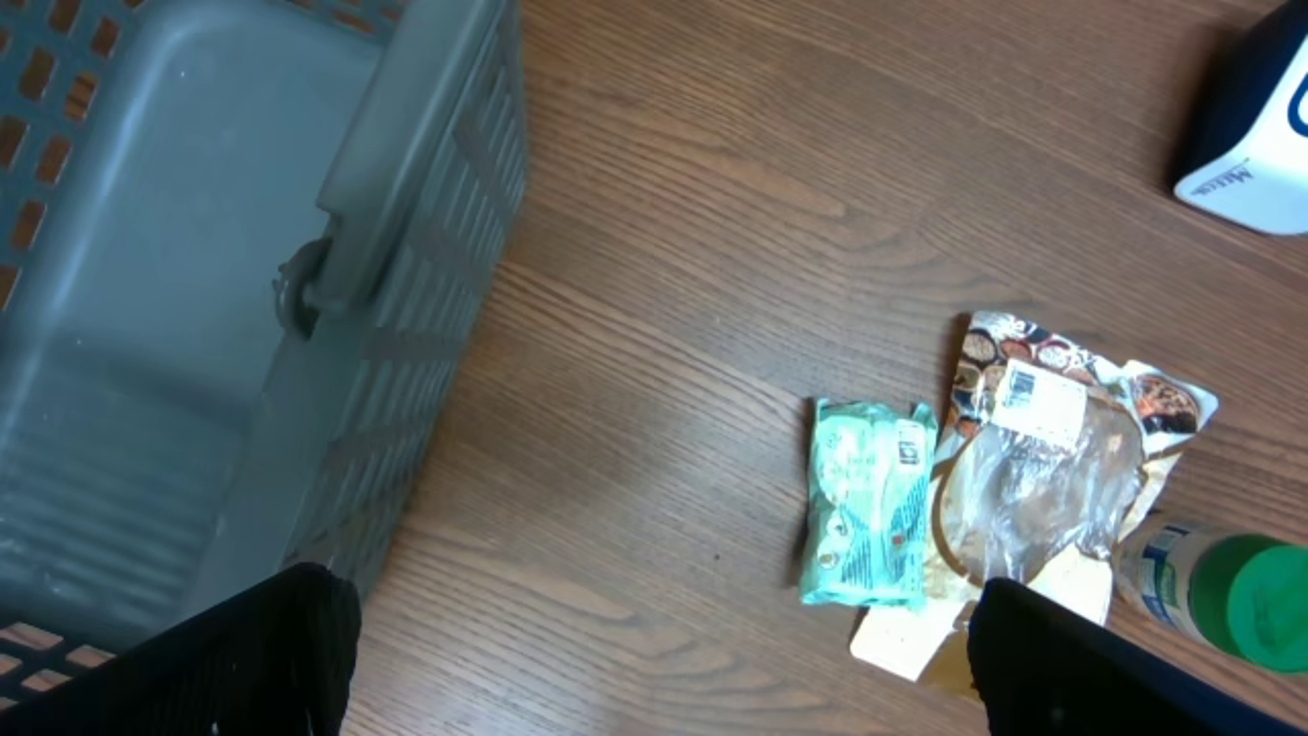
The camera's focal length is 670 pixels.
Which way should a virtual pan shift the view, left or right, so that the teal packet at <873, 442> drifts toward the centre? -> Right
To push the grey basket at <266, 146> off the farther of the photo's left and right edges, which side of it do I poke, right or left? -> Left
